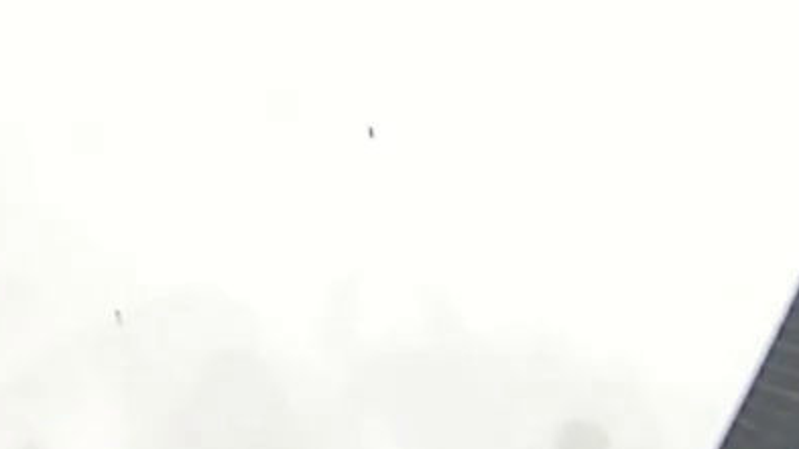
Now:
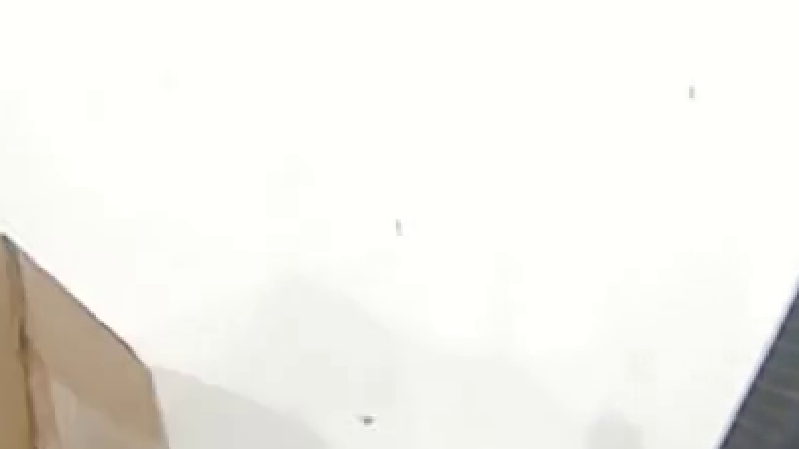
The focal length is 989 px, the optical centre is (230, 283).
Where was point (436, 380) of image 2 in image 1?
[198, 447]
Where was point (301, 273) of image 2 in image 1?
[56, 366]
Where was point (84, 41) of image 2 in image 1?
out of view
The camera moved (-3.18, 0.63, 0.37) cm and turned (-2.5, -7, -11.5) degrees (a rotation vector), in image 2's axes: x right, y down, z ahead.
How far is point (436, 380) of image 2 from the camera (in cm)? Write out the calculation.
In image 1: (198, 447)
Lens distortion: small
Corrected for the turn = (198, 447) rotated by (2.5, 7, 11.5) degrees = (290, 406)
Shift in x = 290 - 436 = -146 px
Pixels from centre = 290 - 230 = 60 px
Depth = (focal length × move right - pixels from centre × move ahead) / shift = (989 × (-3.18) - 60 × 0.37) / (-146) = (-3145.02 - 22.2) / (-146) = -3167.22 / (-146) = 21.7 cm
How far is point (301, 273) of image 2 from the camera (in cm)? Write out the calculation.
In image 1: (56, 366)
Lens distortion: small
Corrected for the turn = (56, 366) rotated by (2.5, 7, 11.5) degrees = (170, 298)
Shift in x = 170 - 301 = -131 px
Pixels from centre = 170 - 230 = -60 px
Depth = (focal length × move right - pixels from centre × move ahead) / shift = (989 × (-3.18) - (-60) × 0.37) / (-131) = (-3145.02 - (-22.2)) / (-131) = -3122.82 / (-131) = 23.8 cm
